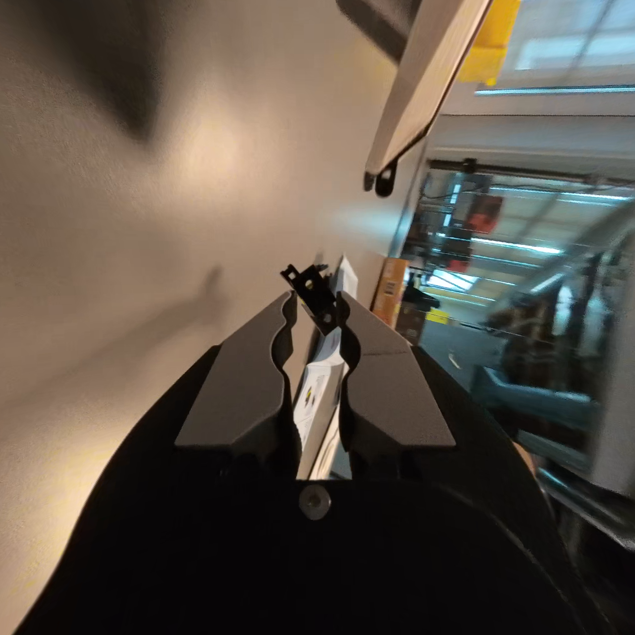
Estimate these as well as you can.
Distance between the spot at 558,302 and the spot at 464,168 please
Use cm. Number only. 495.3
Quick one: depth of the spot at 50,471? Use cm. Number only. 9.1
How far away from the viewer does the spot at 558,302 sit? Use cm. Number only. 431.2
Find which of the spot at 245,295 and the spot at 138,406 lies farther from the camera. spot at 245,295
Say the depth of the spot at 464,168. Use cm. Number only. 78.5
